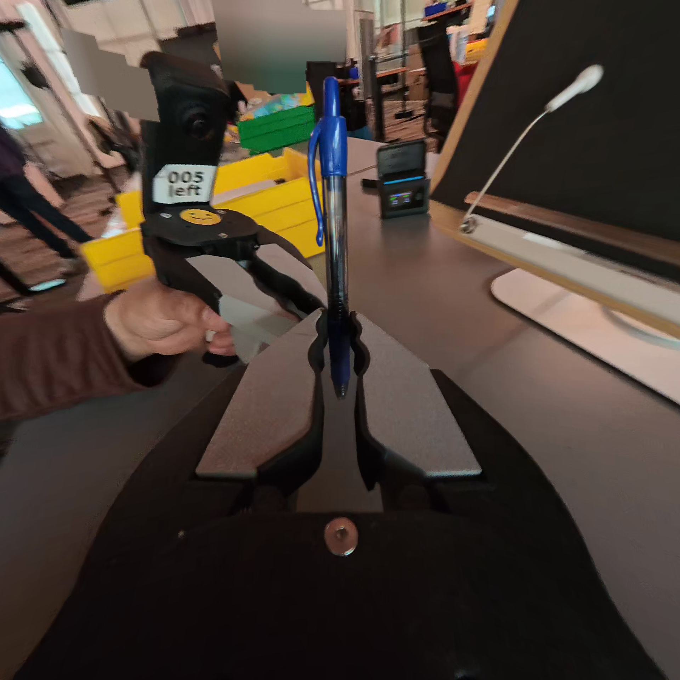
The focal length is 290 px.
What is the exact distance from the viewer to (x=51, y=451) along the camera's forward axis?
0.237m

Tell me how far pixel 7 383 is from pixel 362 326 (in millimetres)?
319

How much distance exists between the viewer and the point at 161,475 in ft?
0.206

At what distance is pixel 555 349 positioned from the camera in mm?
227

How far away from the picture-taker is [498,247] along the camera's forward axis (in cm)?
18.5

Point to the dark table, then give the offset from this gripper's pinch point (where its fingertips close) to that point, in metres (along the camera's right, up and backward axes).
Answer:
[460, 312], offset (0.117, 0.012, -0.123)

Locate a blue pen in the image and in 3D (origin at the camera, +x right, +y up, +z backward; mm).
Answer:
(335,235), at (-2, 43, -117)

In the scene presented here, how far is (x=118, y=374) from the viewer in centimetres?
24.9

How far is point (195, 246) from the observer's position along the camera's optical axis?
0.184 meters

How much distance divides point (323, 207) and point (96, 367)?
0.256 m

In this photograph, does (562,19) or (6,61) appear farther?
(6,61)

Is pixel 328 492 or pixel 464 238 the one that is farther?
pixel 464 238

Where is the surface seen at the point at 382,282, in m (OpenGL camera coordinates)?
(0.050, 0.067, -0.334)

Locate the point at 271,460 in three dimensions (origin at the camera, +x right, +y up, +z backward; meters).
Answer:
(-0.016, -0.028, -0.066)

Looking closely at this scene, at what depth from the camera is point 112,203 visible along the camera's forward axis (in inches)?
158.93

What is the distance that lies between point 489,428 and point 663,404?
0.202 meters

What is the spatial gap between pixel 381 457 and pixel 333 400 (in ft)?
0.530

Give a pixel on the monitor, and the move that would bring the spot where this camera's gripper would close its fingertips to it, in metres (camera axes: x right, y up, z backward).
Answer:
(574, 88), offset (0.130, 0.125, -0.005)

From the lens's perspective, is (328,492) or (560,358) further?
(560,358)

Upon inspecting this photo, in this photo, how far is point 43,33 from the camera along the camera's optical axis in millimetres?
4002
